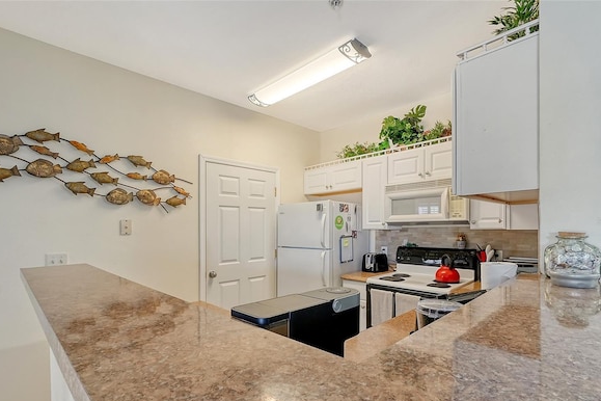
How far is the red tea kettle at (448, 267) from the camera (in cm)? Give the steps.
Edge pixels: (446, 254), (446, 283)
True size: about 23.9 cm
Size in the image = 283 - 254 = 29 px
Focal length: about 310 px
Depth = focal length * true size / size in the image = 310 * 23.9 / 29 = 255.5 cm
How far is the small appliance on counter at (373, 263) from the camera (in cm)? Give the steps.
Edge pixels: (362, 262), (388, 262)
True size: about 27.3 cm
Size in the image = 388 - 362 = 26 px
Depth = focal length * true size / size in the image = 310 * 27.3 / 26 = 325.5 cm
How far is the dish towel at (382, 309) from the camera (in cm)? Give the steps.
Edge pixels: (372, 288), (373, 326)
True size: about 31.5 cm
Size in the image = sqrt((373 - 372)^2 + (326 - 288)^2) = 38 px
Depth = focal length * true size / size in the image = 310 * 31.5 / 38 = 257.0 cm
